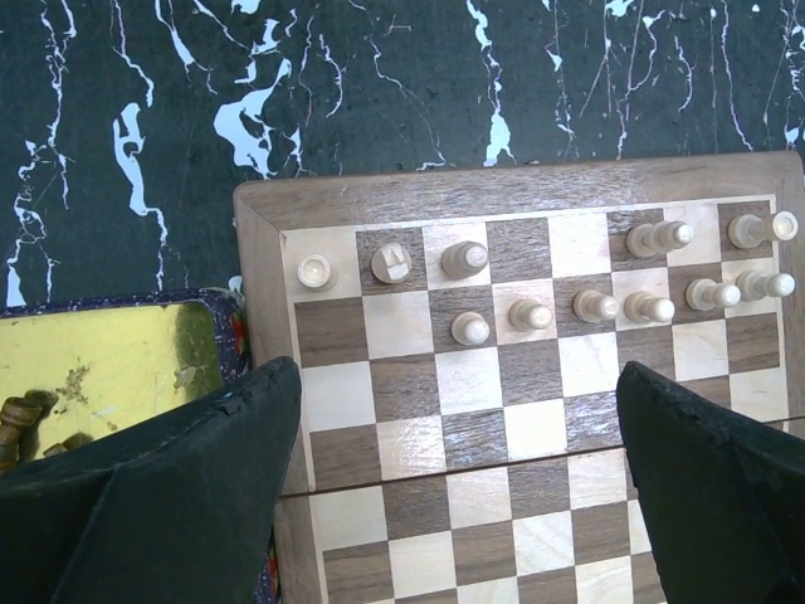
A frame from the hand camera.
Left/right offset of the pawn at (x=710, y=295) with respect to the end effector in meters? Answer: 0.12m right, approximately.
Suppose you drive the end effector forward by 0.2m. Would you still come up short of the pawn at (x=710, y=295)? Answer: Nope.
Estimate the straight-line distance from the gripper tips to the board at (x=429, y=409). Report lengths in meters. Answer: roughly 0.11m
